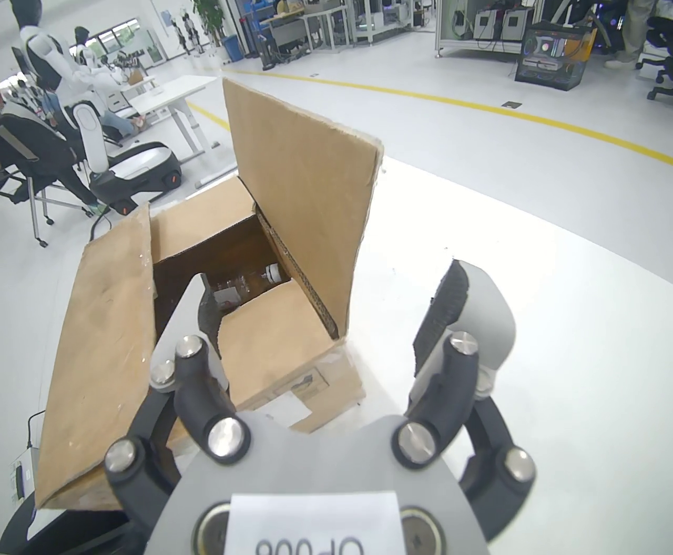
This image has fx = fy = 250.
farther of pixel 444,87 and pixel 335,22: pixel 335,22
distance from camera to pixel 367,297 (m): 0.370
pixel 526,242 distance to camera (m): 0.361
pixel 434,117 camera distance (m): 2.027
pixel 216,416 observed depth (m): 0.062
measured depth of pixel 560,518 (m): 0.190
